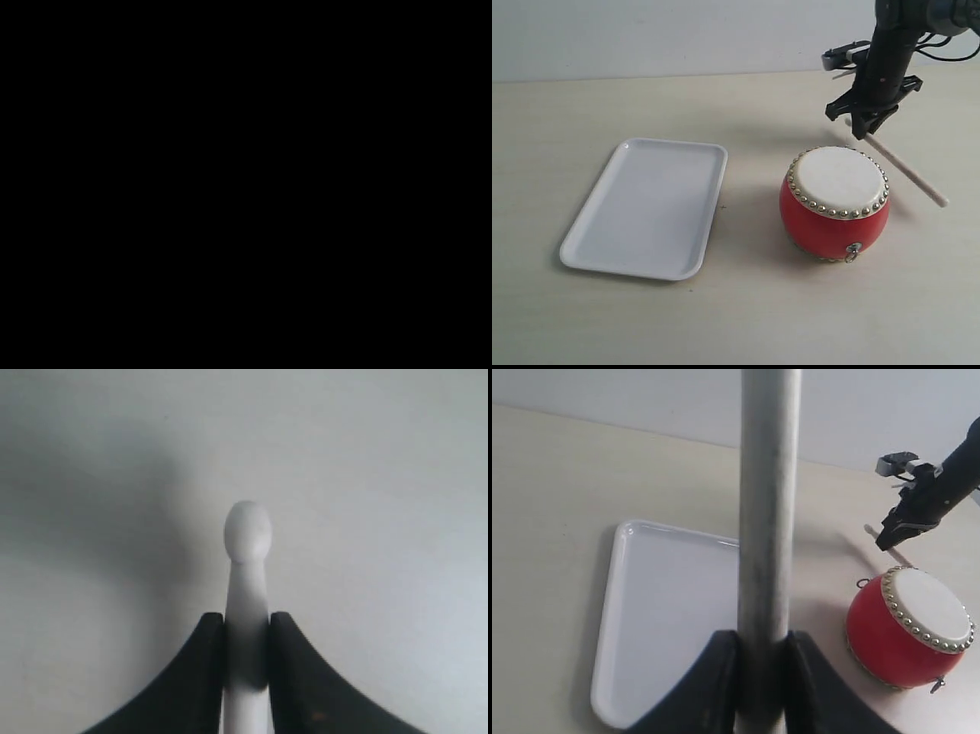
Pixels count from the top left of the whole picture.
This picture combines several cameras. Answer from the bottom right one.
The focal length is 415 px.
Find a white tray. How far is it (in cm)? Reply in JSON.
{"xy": [669, 610], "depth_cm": 46.7}
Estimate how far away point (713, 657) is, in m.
0.097
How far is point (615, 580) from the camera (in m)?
0.462
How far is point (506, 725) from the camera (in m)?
0.333
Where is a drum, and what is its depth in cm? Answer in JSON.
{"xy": [889, 638], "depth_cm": 47.4}
